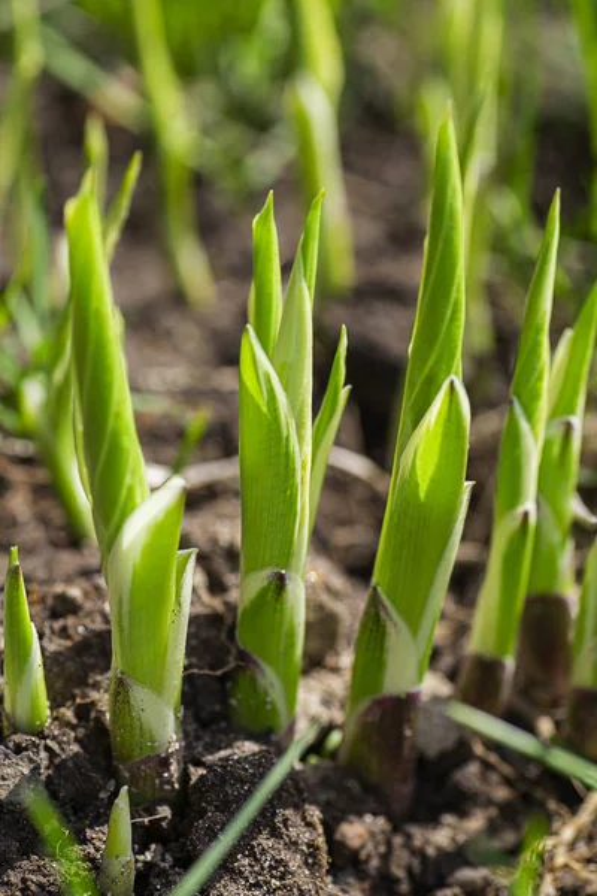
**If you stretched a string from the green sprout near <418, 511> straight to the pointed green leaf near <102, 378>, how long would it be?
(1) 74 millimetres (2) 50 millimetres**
(1)

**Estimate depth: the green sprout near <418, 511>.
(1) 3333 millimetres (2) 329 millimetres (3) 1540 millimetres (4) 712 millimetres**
(2)

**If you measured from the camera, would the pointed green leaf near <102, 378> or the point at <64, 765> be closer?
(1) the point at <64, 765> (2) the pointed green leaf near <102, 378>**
(2)

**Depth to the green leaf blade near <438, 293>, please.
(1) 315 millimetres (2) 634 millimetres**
(1)

